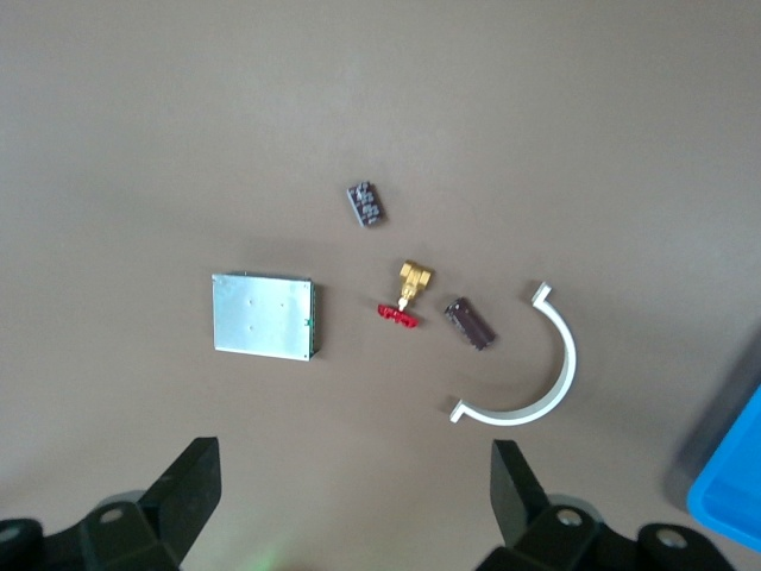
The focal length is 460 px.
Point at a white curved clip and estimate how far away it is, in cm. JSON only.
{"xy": [535, 411], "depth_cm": 54.4}
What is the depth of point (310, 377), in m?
0.613
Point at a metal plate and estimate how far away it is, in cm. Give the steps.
Position in the image: (263, 312)
Edge pixels: (262, 355), (264, 276)
Span in the image = √((264 - 262)² + (355 - 276)²) = 79 px
Physical span ≈ 9.9 cm
Depth = focal length × physical span / span in the image = 460 × 9.9 / 79 = 57.6 cm
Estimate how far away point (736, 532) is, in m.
0.515
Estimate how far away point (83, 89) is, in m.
0.599
